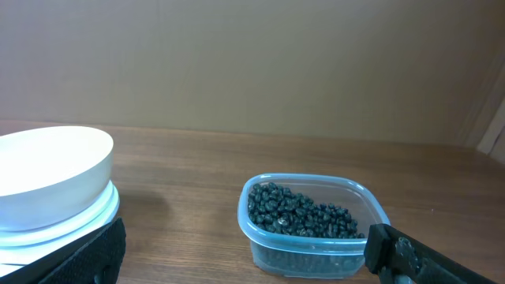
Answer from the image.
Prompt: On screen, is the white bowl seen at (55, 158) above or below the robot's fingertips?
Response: Above

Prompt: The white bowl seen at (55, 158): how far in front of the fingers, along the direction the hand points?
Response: 25.0cm

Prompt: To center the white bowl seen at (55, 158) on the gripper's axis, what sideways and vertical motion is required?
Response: Left by 28.4cm, down by 10.3cm

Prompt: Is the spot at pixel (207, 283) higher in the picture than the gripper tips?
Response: No

